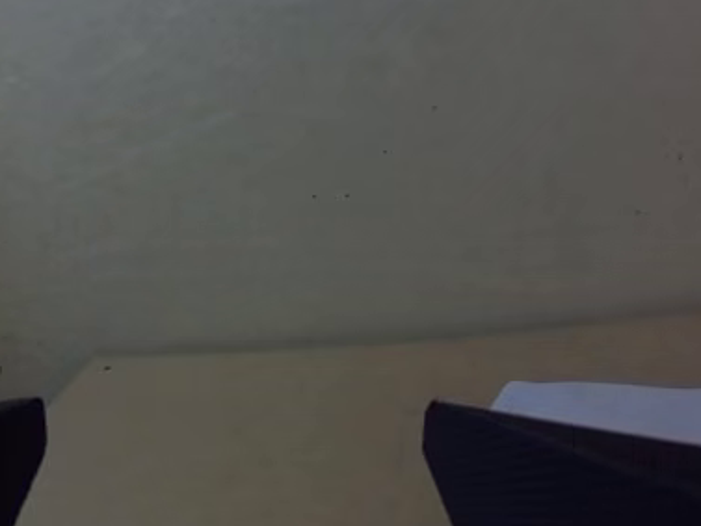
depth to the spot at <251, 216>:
57 centimetres
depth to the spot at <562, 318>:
60 centimetres
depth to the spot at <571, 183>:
57 centimetres
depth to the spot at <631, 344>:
50 centimetres
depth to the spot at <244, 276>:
58 centimetres
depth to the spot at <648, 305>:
60 centimetres
